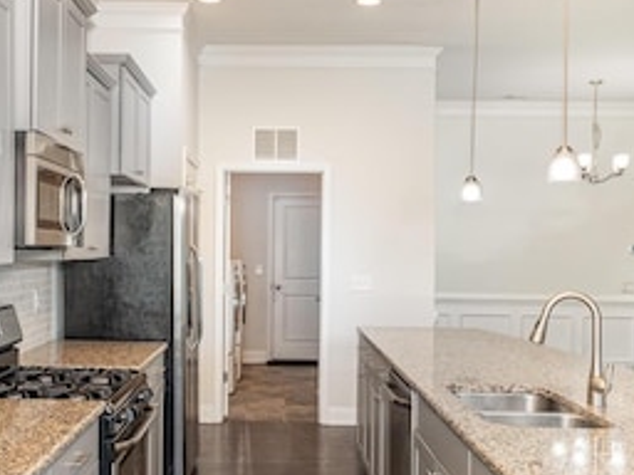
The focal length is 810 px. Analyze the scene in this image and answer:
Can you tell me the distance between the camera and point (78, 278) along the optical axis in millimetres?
4278

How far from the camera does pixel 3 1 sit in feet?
8.41

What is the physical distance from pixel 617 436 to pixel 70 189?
2.09 metres

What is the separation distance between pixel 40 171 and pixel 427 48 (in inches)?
160

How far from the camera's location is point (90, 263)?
169 inches

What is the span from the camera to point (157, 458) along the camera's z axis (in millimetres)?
3840

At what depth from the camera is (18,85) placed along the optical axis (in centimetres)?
266

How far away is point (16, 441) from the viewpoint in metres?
2.03

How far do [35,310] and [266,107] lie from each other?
114 inches

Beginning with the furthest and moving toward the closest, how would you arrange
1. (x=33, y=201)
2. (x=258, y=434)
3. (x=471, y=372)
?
1. (x=258, y=434)
2. (x=471, y=372)
3. (x=33, y=201)

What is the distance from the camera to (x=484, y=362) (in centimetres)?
383

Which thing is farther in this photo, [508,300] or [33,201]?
[508,300]

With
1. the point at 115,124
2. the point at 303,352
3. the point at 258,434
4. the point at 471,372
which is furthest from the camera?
the point at 303,352

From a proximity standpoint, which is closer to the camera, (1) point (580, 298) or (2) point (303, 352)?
(1) point (580, 298)

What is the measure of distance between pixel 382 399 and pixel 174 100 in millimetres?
2333

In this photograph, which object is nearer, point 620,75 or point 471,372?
point 471,372

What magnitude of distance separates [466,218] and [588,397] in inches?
221

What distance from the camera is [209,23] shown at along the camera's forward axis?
5448mm

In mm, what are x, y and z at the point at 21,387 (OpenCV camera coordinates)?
(-1090, 550, 2872)

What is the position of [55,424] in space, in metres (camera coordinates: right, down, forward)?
(-0.75, 0.53, 2.23)

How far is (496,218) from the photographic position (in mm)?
8377

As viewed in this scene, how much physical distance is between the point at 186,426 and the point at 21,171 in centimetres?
224

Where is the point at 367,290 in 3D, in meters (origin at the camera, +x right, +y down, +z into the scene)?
(0.37, 0.41, 6.27)
